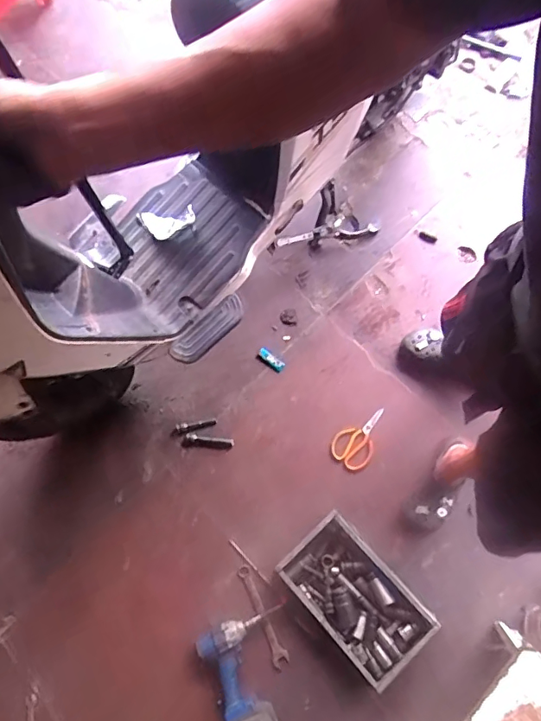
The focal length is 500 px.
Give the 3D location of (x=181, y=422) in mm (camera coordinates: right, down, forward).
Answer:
(-245, 169, 1379)

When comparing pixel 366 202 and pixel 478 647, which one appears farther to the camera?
pixel 366 202

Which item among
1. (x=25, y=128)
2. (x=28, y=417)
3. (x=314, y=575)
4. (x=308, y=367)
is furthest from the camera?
(x=308, y=367)

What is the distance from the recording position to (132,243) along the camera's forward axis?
1193 mm

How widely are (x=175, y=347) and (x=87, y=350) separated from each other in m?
0.236

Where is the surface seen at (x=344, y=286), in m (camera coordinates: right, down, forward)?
(0.206, -0.206, 1.408)

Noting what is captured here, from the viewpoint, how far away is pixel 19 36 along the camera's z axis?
62.00 inches

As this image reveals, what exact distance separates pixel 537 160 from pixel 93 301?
31.64 inches

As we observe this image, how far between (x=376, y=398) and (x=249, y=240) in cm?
52.8

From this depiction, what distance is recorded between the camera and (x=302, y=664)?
122.2 centimetres

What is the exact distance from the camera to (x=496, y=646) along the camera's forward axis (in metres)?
1.195

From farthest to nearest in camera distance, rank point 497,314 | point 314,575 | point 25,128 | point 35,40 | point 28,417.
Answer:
1. point 35,40
2. point 314,575
3. point 28,417
4. point 497,314
5. point 25,128

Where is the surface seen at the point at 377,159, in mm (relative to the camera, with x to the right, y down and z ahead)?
(305, -575, 1443)

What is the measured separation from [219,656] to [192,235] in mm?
990

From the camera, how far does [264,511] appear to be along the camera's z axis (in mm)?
1290

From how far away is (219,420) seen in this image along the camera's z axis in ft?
4.522

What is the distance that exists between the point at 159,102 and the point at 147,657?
1347 millimetres

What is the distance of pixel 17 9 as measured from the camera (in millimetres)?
1554

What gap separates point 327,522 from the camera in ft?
3.987

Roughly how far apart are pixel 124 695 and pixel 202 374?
84.5 centimetres

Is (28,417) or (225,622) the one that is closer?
(28,417)

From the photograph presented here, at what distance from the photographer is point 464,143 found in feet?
4.713

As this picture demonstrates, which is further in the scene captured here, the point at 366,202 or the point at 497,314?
the point at 366,202
